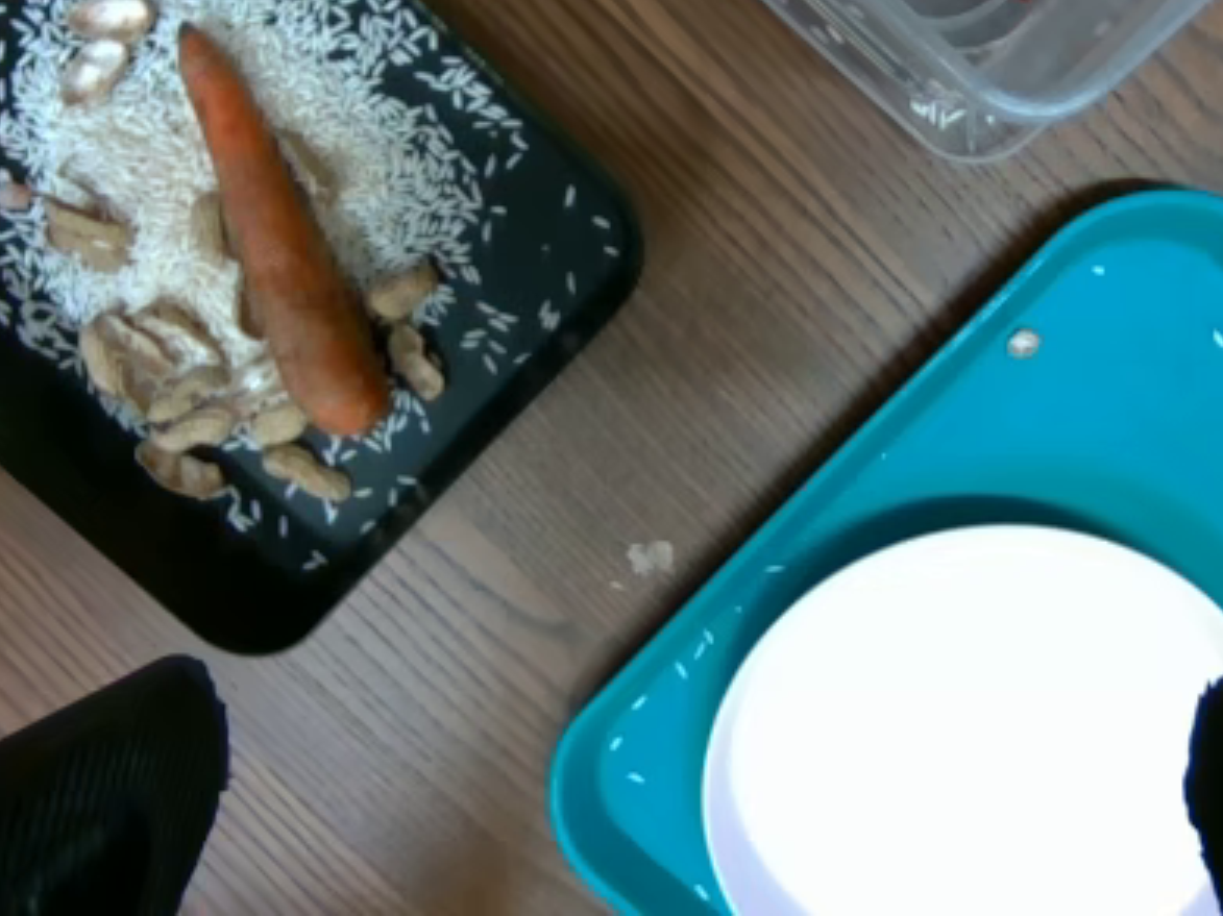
the orange carrot stick_width (millimeters): 24
real length of the orange carrot stick (millimeters): 133
